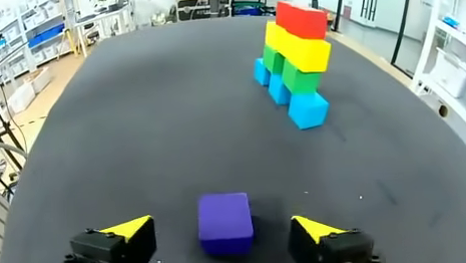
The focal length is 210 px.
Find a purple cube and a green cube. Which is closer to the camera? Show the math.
Purple cube: pixel (224, 212), depth ~ 11.7 cm
Green cube: pixel (302, 83), depth ~ 20.4 cm
Comparison: 11.7 < 20.4
Closer: purple cube
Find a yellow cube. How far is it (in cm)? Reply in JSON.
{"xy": [309, 55], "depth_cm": 17.9}
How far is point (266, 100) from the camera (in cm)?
25.5
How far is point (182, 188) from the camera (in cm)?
16.4
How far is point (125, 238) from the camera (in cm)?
7.5
